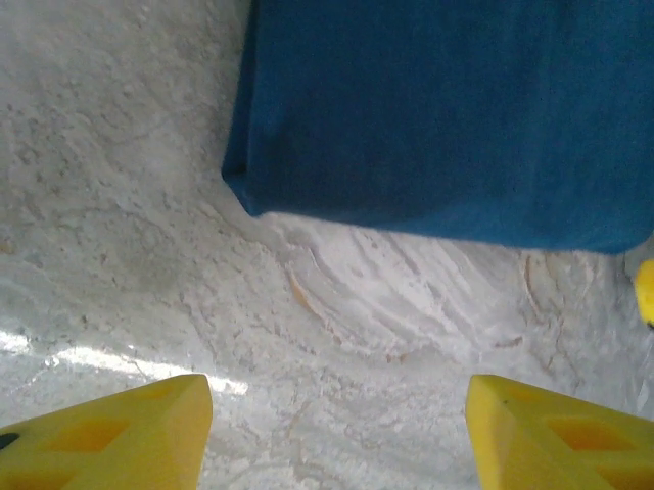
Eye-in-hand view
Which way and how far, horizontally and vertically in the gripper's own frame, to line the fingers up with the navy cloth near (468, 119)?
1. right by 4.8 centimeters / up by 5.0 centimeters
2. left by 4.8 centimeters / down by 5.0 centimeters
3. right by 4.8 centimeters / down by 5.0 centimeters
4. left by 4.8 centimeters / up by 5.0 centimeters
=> 1
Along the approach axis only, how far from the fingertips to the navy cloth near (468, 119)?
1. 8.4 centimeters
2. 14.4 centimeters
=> 1
